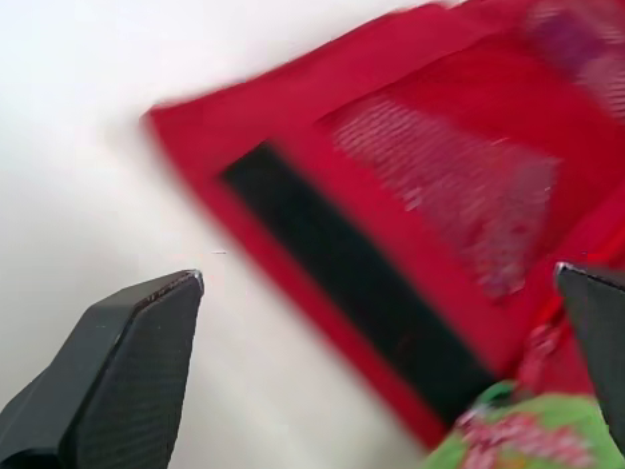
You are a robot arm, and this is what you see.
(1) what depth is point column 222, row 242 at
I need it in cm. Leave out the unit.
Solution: 14.4
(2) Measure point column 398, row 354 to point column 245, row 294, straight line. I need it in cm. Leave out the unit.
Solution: 4.4
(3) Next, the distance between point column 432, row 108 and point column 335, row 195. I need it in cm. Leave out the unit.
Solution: 6.4
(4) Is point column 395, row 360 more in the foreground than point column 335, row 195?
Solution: yes
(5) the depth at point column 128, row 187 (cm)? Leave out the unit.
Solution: 14.5
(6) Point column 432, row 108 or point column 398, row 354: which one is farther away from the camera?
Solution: point column 432, row 108
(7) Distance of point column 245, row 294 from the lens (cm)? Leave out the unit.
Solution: 13.8
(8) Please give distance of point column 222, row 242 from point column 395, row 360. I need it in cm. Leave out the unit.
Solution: 5.7
